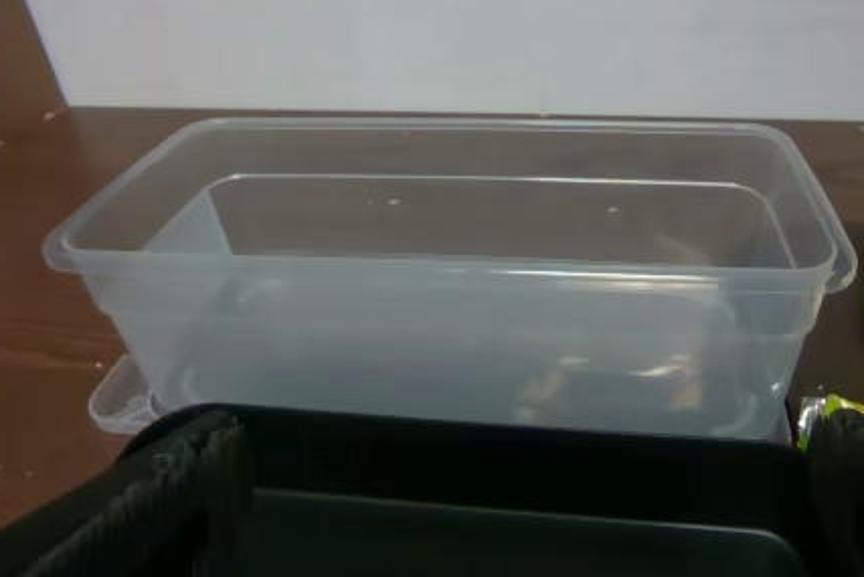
finger-to-tub @ column 454, row 286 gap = 14.9 cm
